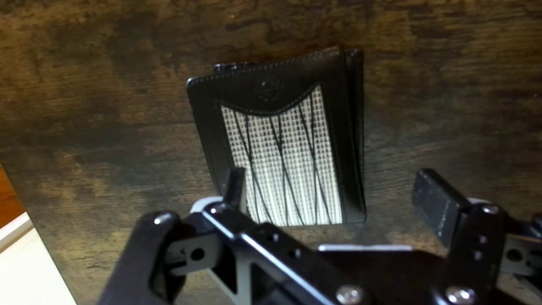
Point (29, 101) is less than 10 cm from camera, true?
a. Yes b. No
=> b.
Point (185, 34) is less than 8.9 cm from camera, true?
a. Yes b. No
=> b.
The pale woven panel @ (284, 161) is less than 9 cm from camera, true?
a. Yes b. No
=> b.
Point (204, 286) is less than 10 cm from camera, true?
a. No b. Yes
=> a.
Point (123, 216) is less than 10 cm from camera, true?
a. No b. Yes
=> a.
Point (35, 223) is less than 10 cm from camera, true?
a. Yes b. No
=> b.
